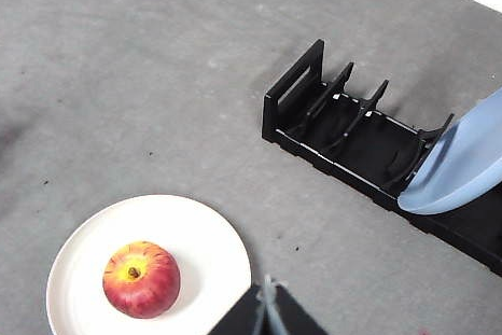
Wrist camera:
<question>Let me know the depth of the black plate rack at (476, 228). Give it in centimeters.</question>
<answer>It's 56.7 centimeters away.</answer>
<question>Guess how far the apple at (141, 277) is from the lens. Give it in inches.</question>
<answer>About 17.6 inches.</answer>
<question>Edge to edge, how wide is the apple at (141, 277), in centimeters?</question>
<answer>Something like 7.2 centimeters.</answer>
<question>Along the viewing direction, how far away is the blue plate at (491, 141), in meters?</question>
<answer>The blue plate at (491, 141) sits about 0.508 meters away.</answer>
